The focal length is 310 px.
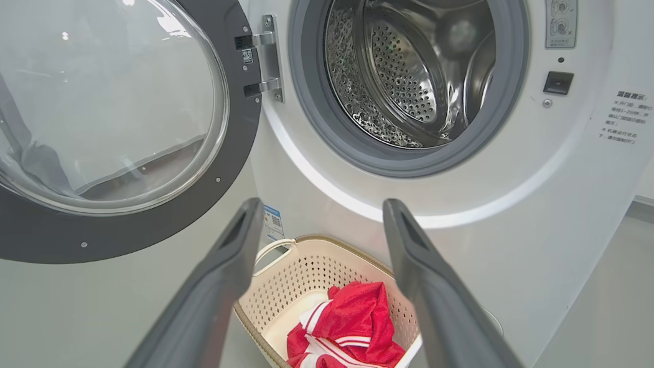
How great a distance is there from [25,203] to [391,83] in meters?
0.678

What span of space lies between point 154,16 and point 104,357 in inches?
22.01

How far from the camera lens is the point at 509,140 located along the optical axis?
33.3 centimetres

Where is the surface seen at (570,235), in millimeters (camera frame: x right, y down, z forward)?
(251, 53, 327)

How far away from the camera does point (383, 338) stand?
0.454m

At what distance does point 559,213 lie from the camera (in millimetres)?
323

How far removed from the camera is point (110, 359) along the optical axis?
50.2 centimetres

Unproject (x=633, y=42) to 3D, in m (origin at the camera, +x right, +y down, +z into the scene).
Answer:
(0.231, -0.107, 0.231)

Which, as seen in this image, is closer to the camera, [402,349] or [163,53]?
[163,53]

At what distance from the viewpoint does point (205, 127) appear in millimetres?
409

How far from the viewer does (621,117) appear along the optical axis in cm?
25.7

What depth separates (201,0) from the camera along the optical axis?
1.166 ft

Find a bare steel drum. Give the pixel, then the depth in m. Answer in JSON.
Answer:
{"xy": [411, 61], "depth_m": 0.685}

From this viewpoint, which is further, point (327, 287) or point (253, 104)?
point (327, 287)

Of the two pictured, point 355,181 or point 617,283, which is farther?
point 617,283

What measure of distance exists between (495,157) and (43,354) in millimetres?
789

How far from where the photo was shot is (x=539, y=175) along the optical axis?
1.063 ft

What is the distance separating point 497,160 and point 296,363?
0.349 metres
